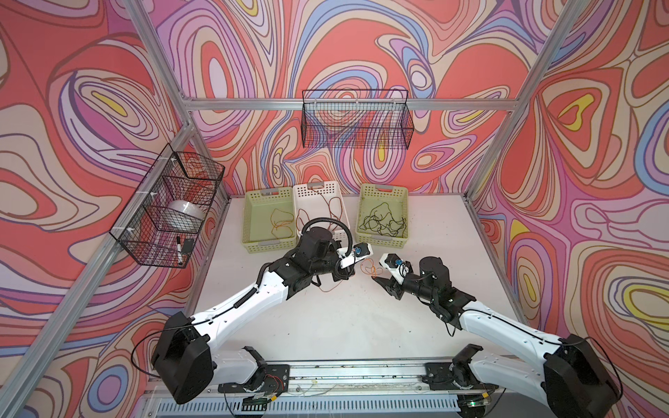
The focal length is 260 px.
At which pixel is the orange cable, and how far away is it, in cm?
(283, 226), 109.7 cm
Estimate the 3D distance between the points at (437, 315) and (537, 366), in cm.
21.2
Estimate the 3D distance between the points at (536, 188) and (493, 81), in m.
0.403
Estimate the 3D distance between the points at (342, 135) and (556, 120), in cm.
71.0
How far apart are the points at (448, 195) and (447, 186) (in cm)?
5.5
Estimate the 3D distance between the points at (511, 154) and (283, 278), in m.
1.019
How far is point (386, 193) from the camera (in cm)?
119.8
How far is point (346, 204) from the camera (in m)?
1.241
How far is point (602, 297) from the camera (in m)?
0.645
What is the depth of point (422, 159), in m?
1.153
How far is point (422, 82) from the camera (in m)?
0.906
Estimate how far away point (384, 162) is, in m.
1.159
